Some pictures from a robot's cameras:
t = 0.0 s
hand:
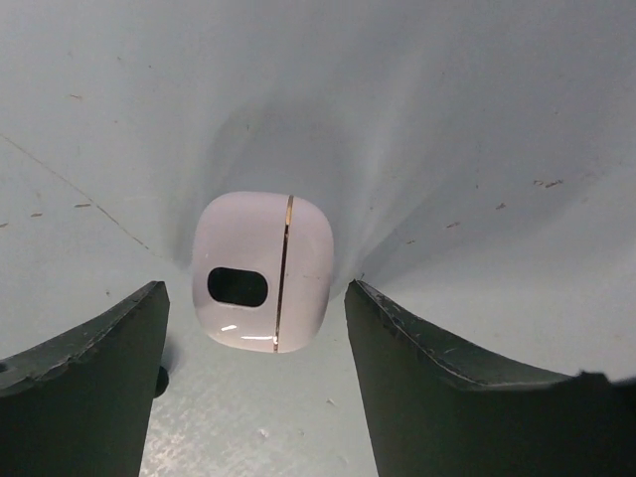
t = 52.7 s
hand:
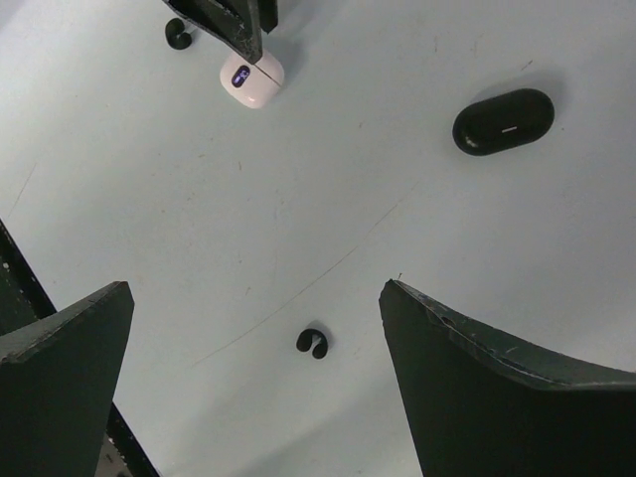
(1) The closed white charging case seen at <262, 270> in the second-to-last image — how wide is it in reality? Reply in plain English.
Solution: Edge to edge, the closed white charging case seen at <262, 270> in the second-to-last image spans 0.043 meters.
